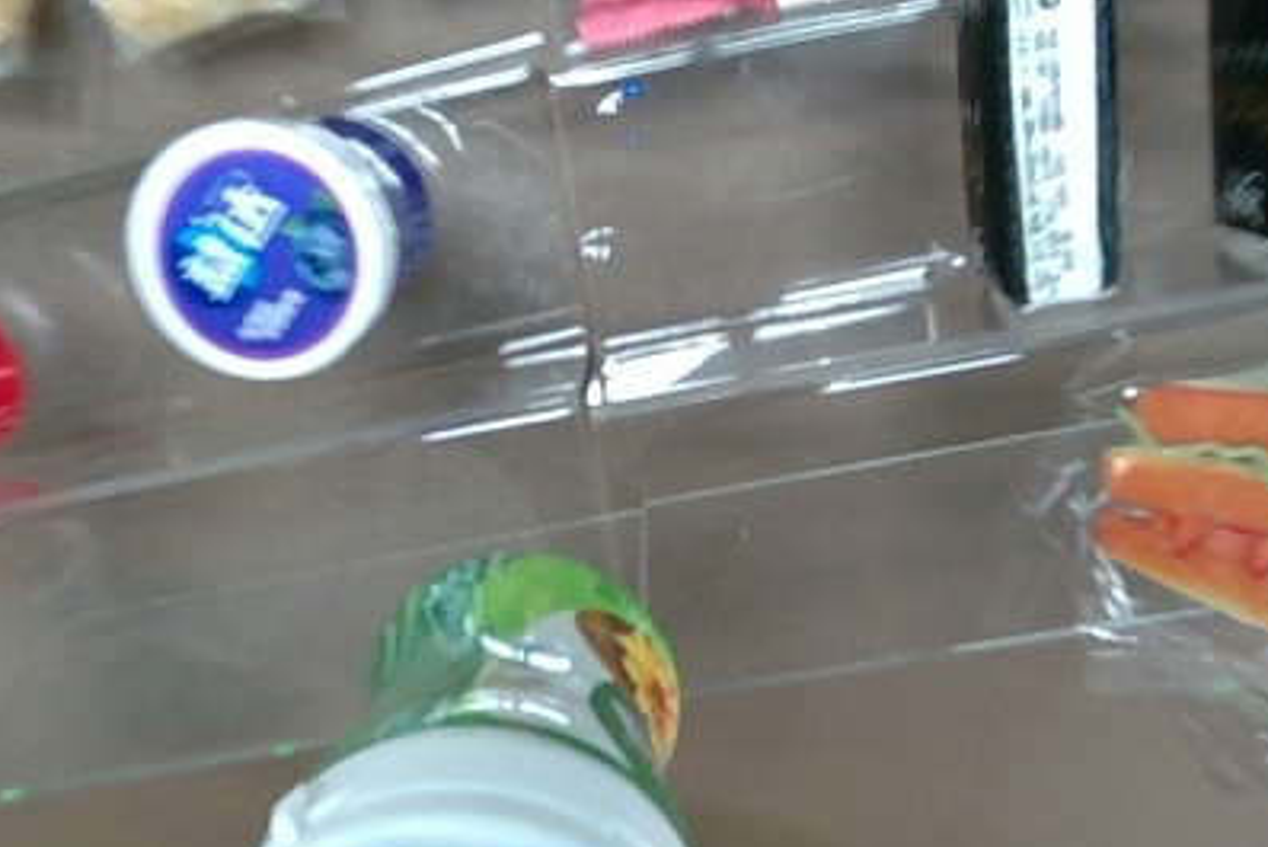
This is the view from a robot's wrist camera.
Looking at a transparency of this image from its reverse side, is the lid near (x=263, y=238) to the right or left? right
Would the right arm have the shorter reach to the lid, if arms stood at the photo's left and right edges? no
